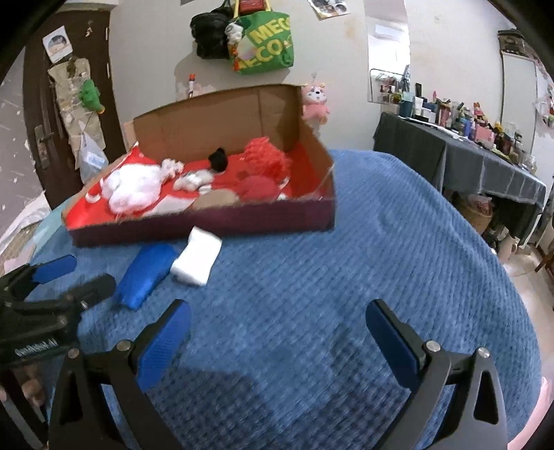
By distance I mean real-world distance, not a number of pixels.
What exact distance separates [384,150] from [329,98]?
449 mm

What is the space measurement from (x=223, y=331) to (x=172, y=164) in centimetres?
33.5

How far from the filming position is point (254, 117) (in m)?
0.35

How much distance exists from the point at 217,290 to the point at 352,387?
0.12 meters

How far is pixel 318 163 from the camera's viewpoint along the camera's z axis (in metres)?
0.22

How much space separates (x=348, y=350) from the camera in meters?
0.12

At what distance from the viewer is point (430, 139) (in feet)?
1.98

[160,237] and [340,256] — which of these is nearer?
[340,256]

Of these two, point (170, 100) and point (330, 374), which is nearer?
point (330, 374)

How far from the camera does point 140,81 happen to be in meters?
0.91

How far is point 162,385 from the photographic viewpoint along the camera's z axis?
9.9 cm

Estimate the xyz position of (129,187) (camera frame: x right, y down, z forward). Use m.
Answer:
(-0.201, -0.072, 0.230)

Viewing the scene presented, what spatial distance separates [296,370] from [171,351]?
72 mm

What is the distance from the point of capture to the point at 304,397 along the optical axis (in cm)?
9.5

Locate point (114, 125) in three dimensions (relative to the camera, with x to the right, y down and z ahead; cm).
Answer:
(-119.6, -84.2, 103.3)

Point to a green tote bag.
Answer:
[265, 43]

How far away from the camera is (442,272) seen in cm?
14.8

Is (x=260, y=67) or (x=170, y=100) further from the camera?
(x=170, y=100)
